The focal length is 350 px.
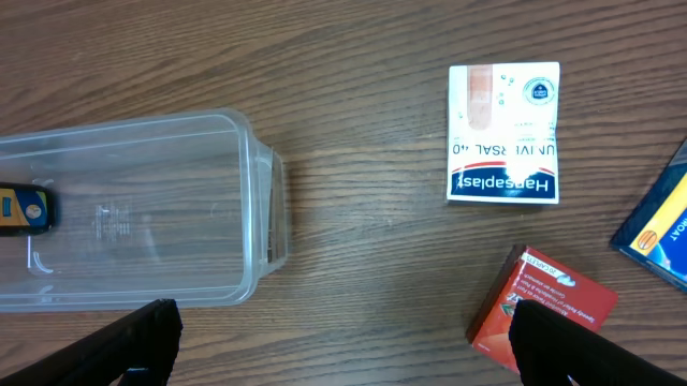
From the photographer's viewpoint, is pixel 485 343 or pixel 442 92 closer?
pixel 485 343

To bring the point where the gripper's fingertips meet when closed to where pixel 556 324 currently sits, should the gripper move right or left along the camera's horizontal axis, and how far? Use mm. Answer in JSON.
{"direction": "right", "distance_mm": 47}

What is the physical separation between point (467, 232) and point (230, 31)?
11.88 inches

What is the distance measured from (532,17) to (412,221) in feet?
0.670

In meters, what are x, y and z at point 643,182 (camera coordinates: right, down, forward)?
(0.239, -0.007, 0.271)

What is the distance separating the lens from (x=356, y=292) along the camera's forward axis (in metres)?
0.309

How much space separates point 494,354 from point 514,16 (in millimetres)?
279

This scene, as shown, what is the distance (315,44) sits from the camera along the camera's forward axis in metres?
0.335

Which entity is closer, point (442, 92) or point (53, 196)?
point (442, 92)

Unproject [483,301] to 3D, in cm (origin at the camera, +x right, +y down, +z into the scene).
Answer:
(11.9, 9.1, 28.7)

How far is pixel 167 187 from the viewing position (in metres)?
0.353

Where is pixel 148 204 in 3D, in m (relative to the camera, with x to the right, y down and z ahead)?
(-0.197, 0.013, 0.356)

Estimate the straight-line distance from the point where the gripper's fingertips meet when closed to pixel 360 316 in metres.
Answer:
0.226

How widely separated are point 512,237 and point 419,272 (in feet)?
0.270

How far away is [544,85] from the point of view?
0.841 feet

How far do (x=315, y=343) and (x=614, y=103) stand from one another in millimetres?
324

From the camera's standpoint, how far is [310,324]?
314 mm

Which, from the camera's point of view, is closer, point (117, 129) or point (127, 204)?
point (117, 129)

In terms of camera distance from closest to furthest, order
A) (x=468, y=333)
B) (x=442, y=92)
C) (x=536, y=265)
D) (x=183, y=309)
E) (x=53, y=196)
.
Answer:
(x=536, y=265) < (x=468, y=333) < (x=442, y=92) < (x=183, y=309) < (x=53, y=196)

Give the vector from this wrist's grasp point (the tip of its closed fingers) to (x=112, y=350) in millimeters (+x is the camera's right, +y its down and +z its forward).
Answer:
(-46, -3, -25)

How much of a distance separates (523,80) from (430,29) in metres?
0.100

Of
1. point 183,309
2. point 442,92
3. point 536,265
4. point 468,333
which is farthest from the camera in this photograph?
point 183,309

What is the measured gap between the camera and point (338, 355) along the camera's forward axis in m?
0.307

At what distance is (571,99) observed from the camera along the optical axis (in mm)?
286

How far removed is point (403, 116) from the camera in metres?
0.313

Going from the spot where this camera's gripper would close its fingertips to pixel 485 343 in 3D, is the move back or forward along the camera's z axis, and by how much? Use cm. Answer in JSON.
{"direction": "forward", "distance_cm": 16.0}

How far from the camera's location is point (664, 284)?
264mm
